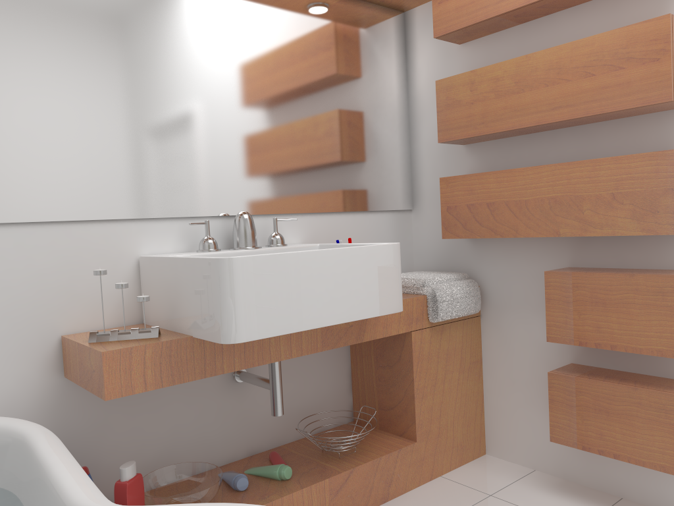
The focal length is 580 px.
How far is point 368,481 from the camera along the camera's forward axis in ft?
6.61

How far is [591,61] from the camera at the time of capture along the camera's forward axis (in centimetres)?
183

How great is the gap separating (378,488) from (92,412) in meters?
0.99

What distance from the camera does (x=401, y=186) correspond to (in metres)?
2.62

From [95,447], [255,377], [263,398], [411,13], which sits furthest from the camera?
[411,13]

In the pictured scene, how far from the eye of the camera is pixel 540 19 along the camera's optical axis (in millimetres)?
2124

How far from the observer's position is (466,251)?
2.45 metres

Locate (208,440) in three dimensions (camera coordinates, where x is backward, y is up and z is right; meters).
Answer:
(-2.02, -0.65, -0.44)

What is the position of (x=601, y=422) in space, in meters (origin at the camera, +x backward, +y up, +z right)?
(-1.89, -0.55, 0.85)

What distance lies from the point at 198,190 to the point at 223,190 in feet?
0.31

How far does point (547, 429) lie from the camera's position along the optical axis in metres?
2.22

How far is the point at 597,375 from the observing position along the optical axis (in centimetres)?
195

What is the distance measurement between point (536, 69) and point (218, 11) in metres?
1.11

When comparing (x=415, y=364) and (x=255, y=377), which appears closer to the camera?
(x=255, y=377)

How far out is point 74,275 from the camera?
1.73m

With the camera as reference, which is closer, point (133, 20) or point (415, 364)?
point (133, 20)

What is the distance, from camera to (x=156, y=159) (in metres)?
1.89

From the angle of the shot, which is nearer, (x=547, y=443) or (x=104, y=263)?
(x=104, y=263)

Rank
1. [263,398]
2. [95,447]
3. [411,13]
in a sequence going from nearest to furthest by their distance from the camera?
1. [95,447]
2. [263,398]
3. [411,13]

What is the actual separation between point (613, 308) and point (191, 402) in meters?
1.41

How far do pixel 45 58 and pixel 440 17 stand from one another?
1.42 m

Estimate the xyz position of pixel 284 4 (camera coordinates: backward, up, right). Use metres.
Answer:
(-2.20, 0.93, -0.20)

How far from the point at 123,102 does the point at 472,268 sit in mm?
1475
